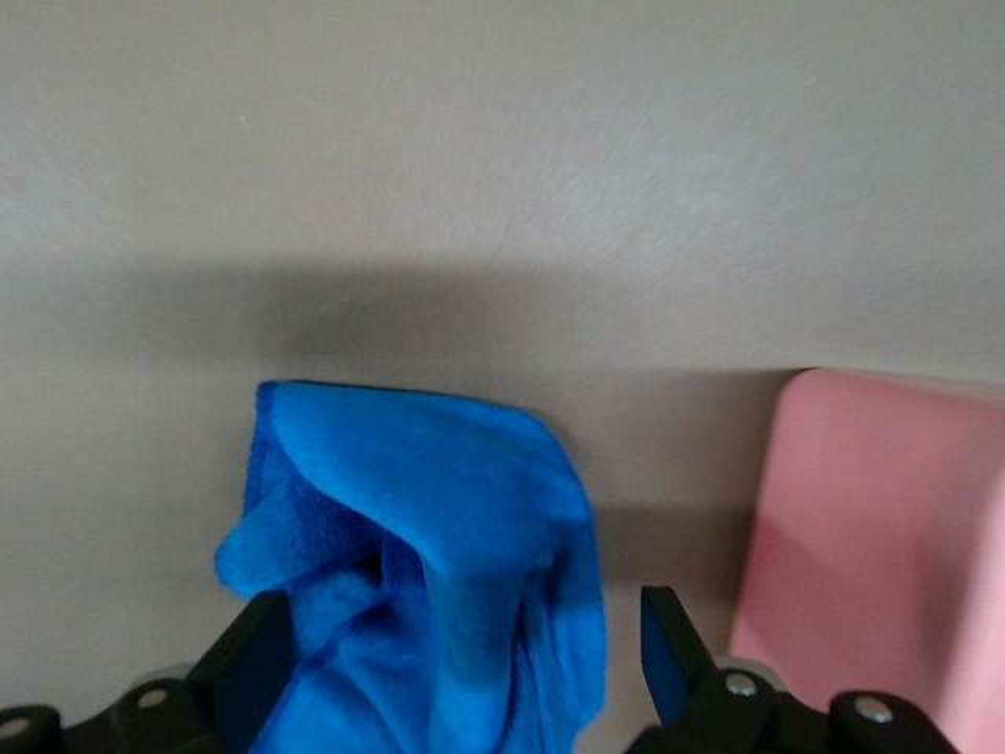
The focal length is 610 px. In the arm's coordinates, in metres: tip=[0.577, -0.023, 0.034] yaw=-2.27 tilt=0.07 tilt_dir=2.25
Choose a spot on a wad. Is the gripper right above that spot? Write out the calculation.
Wad: at (424, 552)
Spot straight below the gripper: (466, 600)
Error right in the picture ≈ -0.010 m
Error up in the picture ≈ 0.014 m
Picture right, in the arm's axes = (cos(yaw), sin(yaw)) = (cos(-2.27), sin(-2.27)) = (-0.644, -0.765)
Picture up, in the arm's axes = (-sin(yaw), cos(yaw)) = (0.765, -0.644)
Move = error right × picture right + error up × picture up = -0.010 × (-0.644, -0.765) + 0.014 × (0.765, -0.644) = (0.017, -0.001) m
Target = tip + move = (0.577, -0.023) + (0.017, -0.001) = (0.594, -0.024) m
Length of the move = √(0.017² + (-0.001)²) = 0.017 m
Lined up (within 0.02 m)? 0.017 < 0.02, so yes
